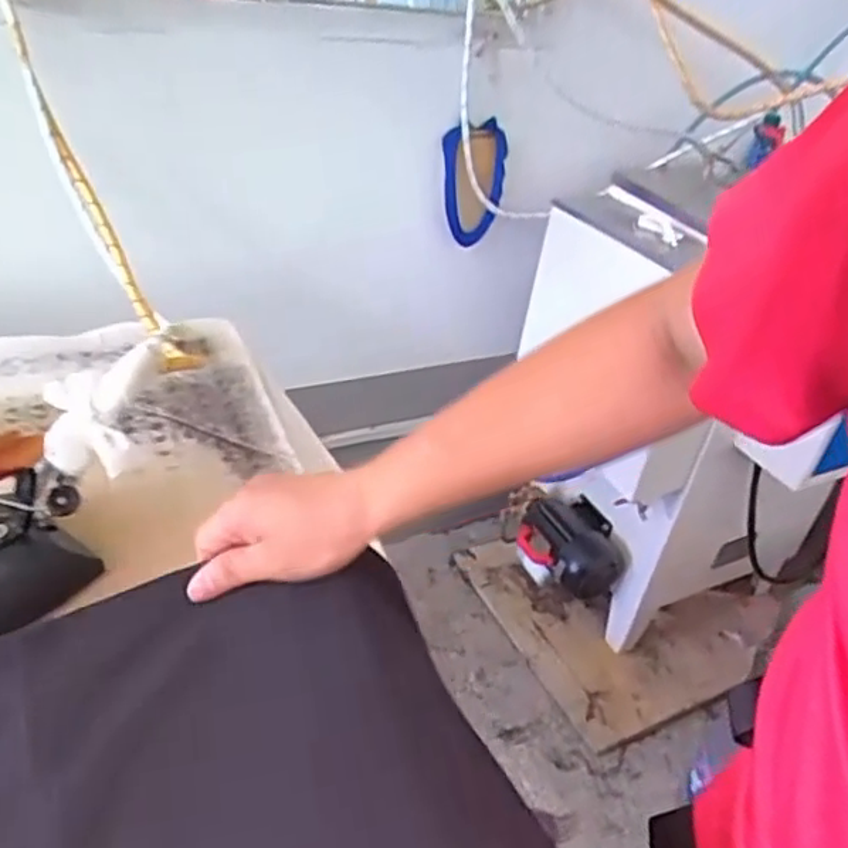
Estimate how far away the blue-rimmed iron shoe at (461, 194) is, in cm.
138.4
